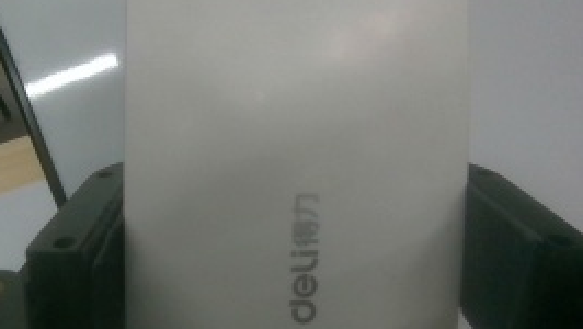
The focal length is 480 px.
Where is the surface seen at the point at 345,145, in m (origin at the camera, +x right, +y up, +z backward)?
(0.009, 0.003, -0.084)

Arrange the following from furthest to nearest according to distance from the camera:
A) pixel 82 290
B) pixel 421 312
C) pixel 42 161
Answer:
pixel 42 161 → pixel 421 312 → pixel 82 290

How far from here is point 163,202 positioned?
0.08m

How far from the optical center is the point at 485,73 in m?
0.18

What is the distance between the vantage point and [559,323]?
0.247 feet

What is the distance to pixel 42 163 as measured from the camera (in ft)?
0.43

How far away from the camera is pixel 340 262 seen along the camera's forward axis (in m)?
0.08

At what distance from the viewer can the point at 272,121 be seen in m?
0.08

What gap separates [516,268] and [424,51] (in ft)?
0.13

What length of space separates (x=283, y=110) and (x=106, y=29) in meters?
0.09

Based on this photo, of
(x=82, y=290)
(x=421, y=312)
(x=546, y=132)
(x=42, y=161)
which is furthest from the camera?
(x=546, y=132)

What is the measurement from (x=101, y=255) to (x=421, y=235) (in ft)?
0.18

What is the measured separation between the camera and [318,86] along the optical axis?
8.3 cm

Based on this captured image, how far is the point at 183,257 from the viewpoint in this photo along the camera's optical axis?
0.264ft

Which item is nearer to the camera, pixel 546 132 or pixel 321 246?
pixel 321 246

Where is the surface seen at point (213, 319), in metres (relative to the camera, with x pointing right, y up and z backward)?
(-0.014, -0.027, -0.081)

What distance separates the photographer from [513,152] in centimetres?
19.0

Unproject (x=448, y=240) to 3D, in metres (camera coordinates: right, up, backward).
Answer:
(0.028, -0.014, -0.090)

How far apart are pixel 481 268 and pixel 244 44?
56mm

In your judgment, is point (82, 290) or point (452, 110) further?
point (452, 110)

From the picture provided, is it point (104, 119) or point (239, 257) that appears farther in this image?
point (104, 119)

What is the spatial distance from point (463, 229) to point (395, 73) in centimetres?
3.1
